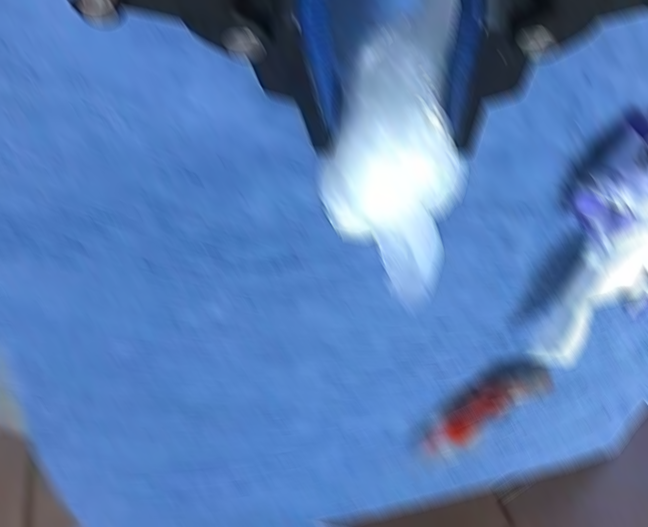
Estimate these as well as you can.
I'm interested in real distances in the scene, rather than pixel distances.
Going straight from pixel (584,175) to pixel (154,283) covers 0.21 m.
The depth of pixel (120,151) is 0.16 m.
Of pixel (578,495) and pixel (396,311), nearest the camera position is pixel (396,311).
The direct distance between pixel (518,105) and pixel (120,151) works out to 0.16 m.
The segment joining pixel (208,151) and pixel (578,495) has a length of 0.58 m.
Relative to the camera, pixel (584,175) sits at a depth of 0.22 m.
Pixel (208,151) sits 0.17 m from the camera.
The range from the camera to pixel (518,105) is 0.18 m.
